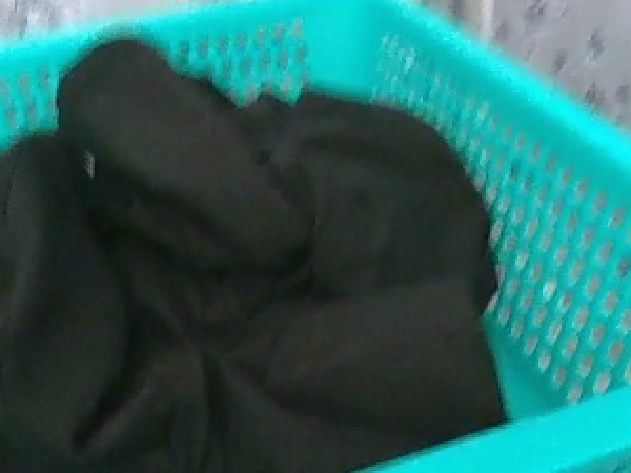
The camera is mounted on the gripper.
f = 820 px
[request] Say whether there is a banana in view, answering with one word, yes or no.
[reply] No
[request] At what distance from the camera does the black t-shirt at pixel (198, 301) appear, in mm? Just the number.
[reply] 309
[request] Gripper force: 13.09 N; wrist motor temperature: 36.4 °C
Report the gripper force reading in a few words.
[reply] 13.09 N
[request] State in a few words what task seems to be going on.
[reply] Handling laundry
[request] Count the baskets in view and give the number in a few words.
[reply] One basket
